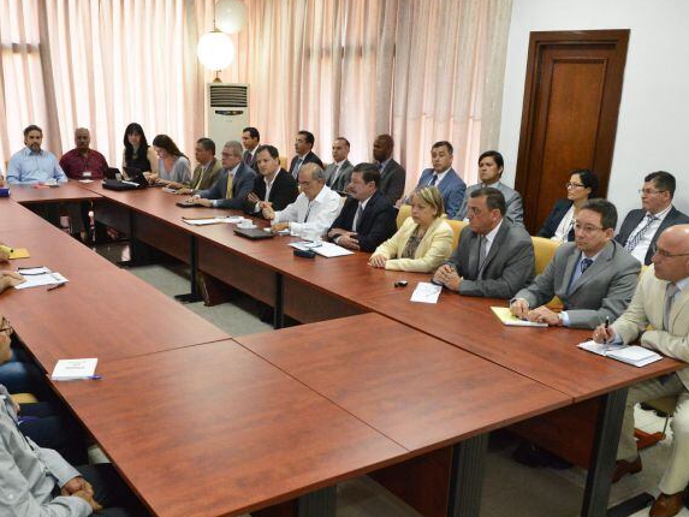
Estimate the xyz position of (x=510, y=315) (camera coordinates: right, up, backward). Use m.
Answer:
(0.82, -0.28, -3.25)

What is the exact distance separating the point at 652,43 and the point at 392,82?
2878 mm

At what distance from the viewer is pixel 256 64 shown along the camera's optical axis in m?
9.29

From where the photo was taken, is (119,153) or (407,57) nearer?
(407,57)

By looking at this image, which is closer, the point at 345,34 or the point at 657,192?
the point at 657,192

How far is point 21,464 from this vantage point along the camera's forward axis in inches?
70.0

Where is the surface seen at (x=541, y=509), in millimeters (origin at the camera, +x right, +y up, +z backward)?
(867, -1104, -2883)

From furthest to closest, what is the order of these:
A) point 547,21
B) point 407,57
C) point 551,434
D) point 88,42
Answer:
point 88,42
point 407,57
point 547,21
point 551,434

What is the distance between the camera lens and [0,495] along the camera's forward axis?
1.57 meters

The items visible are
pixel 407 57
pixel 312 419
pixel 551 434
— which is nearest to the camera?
pixel 312 419

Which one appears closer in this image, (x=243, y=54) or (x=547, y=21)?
(x=547, y=21)

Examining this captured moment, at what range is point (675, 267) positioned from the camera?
9.27 feet

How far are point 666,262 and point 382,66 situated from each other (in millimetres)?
4863

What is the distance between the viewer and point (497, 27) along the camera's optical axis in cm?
587

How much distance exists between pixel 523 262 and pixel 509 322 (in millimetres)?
619

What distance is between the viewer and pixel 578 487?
3066mm

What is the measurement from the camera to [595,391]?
2.45 m

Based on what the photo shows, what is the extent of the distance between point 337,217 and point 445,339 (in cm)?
239

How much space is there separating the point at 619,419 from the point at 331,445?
1368mm

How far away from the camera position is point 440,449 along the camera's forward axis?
2301 millimetres

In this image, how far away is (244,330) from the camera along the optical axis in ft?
16.3

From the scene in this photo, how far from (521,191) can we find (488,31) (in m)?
1.49

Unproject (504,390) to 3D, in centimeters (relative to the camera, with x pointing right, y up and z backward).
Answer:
(59, -48, -241)
